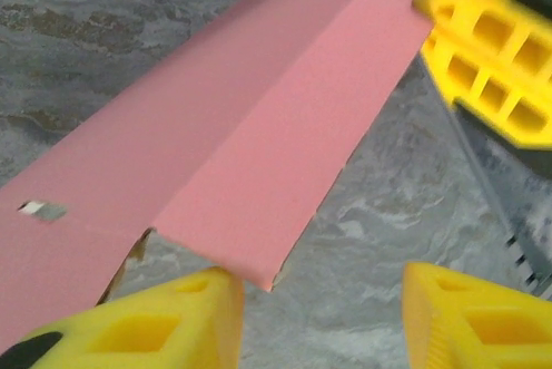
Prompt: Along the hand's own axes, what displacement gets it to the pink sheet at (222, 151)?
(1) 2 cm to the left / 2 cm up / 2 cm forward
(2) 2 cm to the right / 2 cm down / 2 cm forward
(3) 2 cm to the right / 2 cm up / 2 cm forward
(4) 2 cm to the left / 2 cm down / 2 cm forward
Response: (1)

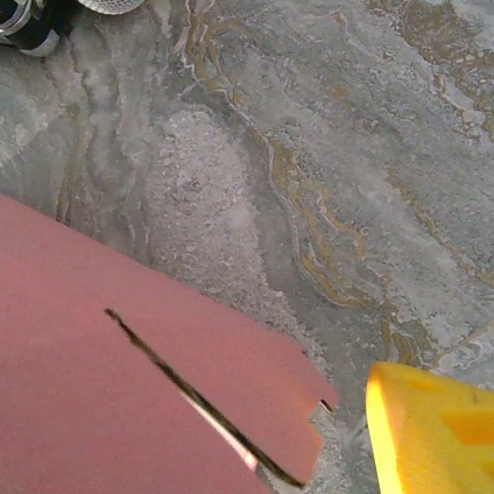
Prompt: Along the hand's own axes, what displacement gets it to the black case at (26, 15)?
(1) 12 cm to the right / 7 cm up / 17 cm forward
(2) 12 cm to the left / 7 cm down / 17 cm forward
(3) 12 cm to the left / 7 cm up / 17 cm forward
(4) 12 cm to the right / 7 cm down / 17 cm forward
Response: (3)

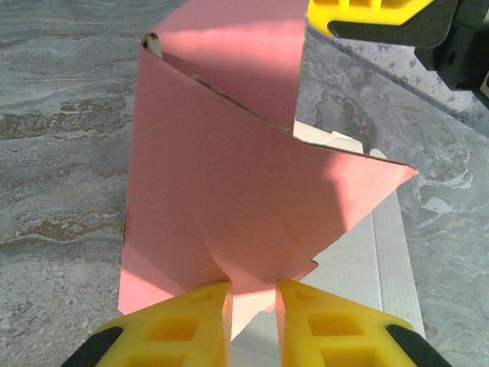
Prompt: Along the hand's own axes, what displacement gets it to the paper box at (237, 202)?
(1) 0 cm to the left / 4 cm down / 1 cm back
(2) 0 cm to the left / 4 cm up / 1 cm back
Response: (2)

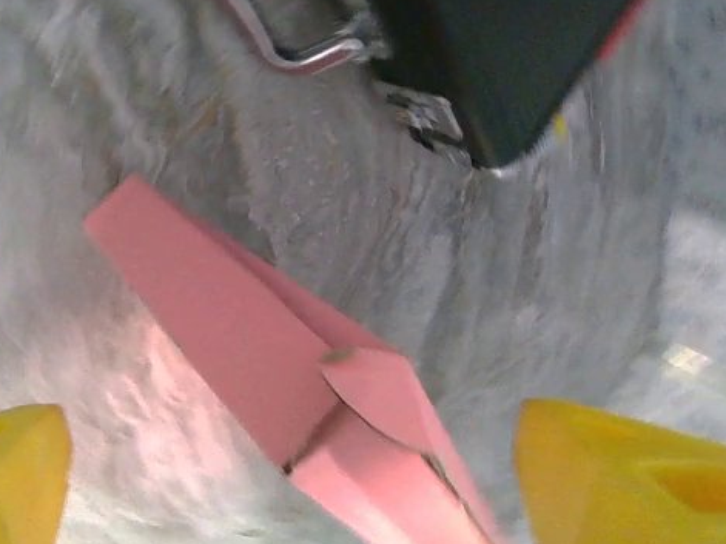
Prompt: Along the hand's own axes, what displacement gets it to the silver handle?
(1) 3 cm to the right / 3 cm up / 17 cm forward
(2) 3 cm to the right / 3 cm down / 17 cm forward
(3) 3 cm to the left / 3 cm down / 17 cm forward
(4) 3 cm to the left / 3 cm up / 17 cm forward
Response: (1)

